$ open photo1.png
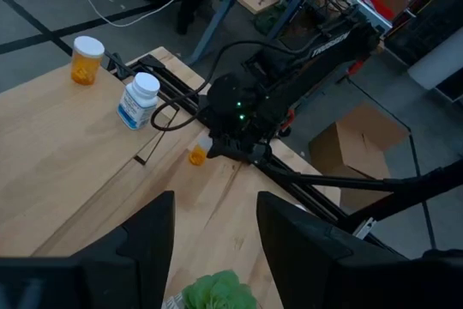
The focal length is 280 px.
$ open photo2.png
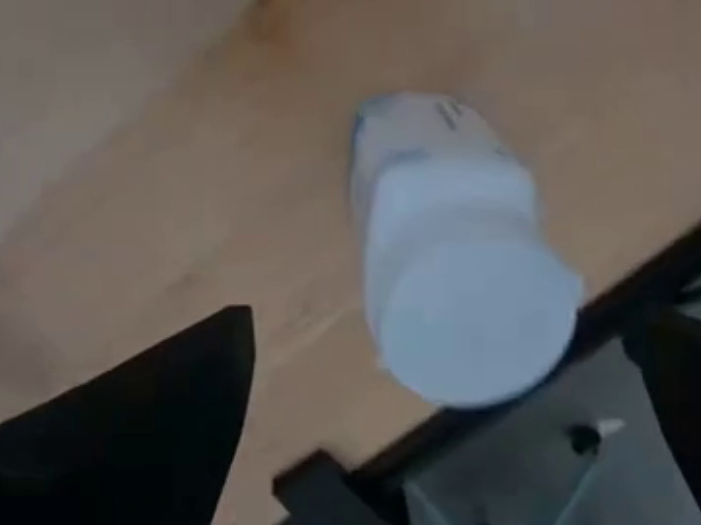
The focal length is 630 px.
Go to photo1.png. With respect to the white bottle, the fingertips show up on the right side of the frame.
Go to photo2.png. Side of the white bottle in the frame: right.
